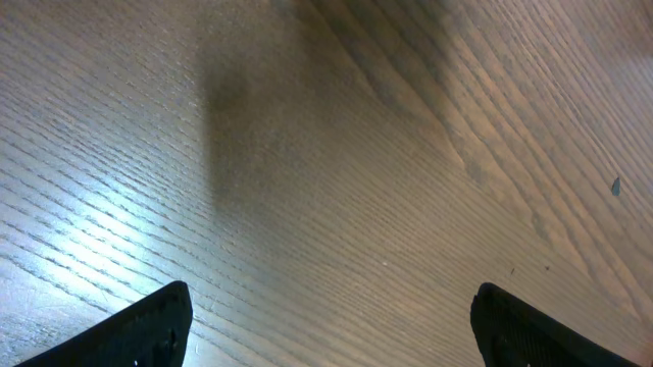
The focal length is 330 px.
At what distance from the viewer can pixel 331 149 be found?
0.642ft

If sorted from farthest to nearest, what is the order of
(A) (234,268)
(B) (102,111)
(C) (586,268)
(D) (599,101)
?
(C) (586,268)
(D) (599,101)
(A) (234,268)
(B) (102,111)

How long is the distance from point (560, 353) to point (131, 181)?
0.179 meters

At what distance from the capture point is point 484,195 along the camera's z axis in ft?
0.786

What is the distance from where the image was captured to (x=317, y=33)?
0.596 feet

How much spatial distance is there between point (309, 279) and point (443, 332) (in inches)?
4.77

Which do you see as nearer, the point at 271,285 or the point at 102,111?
the point at 102,111

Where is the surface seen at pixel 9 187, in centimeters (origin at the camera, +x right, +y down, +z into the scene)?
(-14.5, 0.1, 14.9)

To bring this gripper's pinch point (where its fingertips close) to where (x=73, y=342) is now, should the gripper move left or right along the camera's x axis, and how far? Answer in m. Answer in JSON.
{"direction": "left", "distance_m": 0.047}

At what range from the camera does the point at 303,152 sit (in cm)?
19.1

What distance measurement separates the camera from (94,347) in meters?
0.060

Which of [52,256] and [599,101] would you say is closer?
[52,256]

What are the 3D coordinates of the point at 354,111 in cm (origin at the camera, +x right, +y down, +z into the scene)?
(1.5, -4.3, 19.6)

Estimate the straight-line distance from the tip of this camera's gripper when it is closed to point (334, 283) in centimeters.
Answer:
12.1

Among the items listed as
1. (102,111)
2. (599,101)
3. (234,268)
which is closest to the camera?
(102,111)

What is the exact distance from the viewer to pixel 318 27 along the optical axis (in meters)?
0.181

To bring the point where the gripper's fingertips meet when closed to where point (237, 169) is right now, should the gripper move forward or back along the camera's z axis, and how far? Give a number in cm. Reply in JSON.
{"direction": "forward", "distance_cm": 8.5}

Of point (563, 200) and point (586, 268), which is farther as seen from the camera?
point (586, 268)

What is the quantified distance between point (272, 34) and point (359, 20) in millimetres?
51

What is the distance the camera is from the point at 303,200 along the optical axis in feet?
0.643

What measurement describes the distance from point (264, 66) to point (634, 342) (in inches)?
17.50

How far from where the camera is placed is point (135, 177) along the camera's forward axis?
165 millimetres

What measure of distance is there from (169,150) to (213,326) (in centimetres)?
10.4

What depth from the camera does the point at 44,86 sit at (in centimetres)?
14.7

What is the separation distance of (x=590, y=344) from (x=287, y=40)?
173 mm

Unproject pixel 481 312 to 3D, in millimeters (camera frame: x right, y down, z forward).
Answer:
(41, 35, 89)

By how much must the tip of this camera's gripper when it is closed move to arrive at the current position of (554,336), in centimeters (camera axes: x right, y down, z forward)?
(4.4, -0.5, -3.3)
